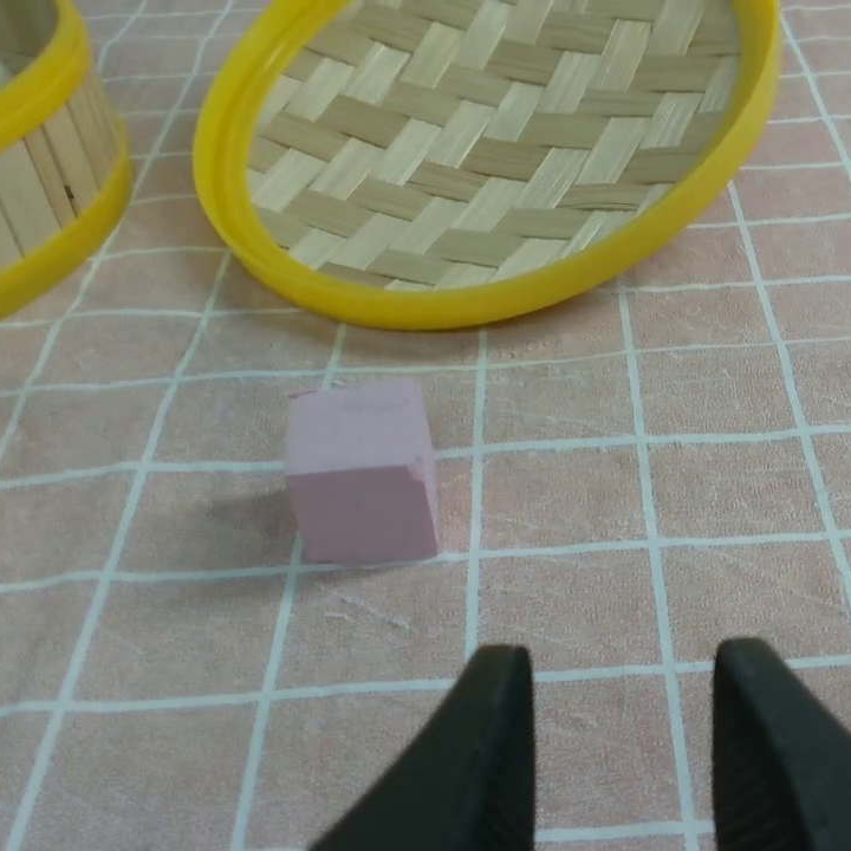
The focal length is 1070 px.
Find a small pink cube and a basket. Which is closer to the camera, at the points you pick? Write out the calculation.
Small pink cube: pixel (362, 482), depth ≈ 26.7 cm
Basket: pixel (462, 151), depth ≈ 41.4 cm
Comparison: 26.7 < 41.4
Answer: small pink cube
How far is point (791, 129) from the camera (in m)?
0.45
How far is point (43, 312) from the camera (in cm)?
38.1
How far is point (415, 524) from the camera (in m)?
0.28
